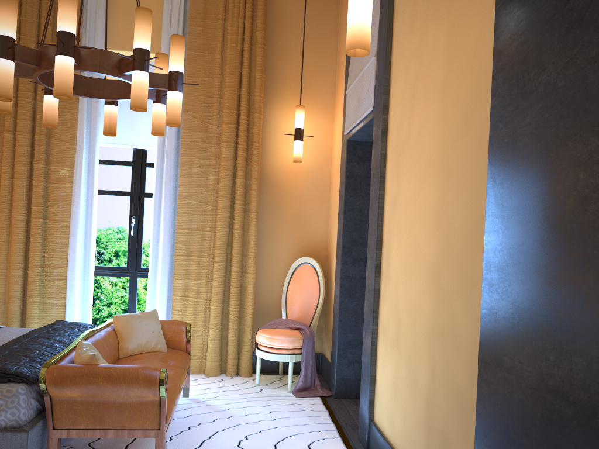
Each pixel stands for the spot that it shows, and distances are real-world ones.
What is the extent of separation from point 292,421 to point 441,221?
2.07 metres

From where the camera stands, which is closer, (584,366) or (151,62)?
(584,366)

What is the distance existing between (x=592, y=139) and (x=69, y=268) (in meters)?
4.53

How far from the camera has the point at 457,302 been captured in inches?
83.7

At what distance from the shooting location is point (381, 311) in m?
3.22

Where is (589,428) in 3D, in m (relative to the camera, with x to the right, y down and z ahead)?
(0.56, 0.37, 1.00)

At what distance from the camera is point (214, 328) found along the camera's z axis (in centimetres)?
476

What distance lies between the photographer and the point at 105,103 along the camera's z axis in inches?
137

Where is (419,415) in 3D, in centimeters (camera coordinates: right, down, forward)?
(58, 86, 248)

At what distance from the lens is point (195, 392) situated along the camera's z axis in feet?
14.0

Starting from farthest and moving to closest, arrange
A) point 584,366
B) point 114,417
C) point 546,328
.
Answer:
point 114,417 → point 546,328 → point 584,366

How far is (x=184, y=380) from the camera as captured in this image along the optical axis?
351cm

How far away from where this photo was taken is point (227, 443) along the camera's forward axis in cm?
325

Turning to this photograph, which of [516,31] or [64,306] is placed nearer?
[516,31]

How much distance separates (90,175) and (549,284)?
4.43 meters

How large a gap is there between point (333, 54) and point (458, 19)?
119 inches

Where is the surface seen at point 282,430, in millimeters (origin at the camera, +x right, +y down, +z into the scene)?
(-117, 1323, 3513)

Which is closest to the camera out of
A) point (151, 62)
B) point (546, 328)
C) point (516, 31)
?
point (546, 328)

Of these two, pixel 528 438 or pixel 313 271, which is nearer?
pixel 528 438

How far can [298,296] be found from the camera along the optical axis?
4837 mm

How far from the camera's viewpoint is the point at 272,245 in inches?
199

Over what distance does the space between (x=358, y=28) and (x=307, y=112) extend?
3347 millimetres

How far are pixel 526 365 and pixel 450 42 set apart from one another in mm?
1634
